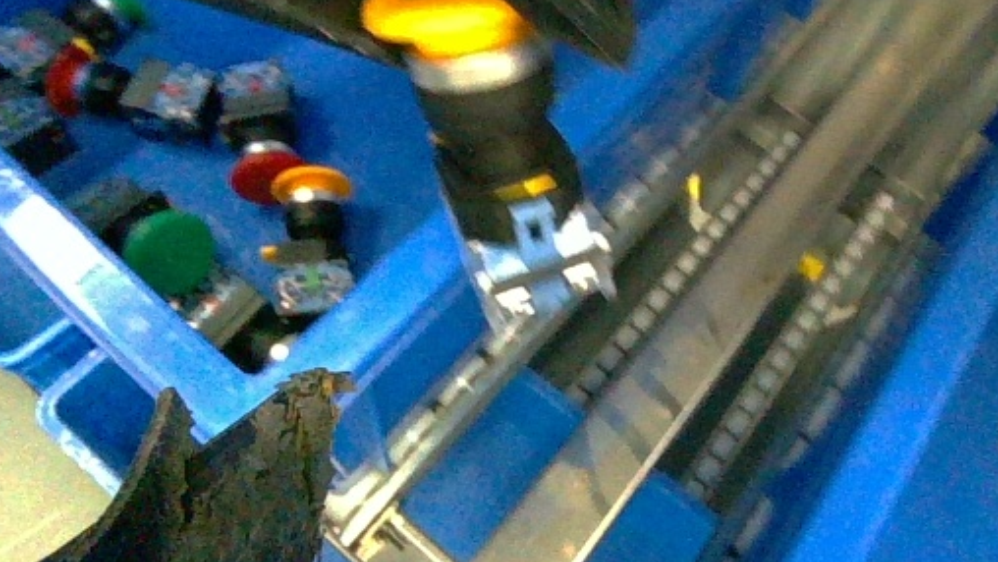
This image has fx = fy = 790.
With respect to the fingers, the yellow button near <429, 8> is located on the left.
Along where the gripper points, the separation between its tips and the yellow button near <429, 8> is 5.8 centimeters.
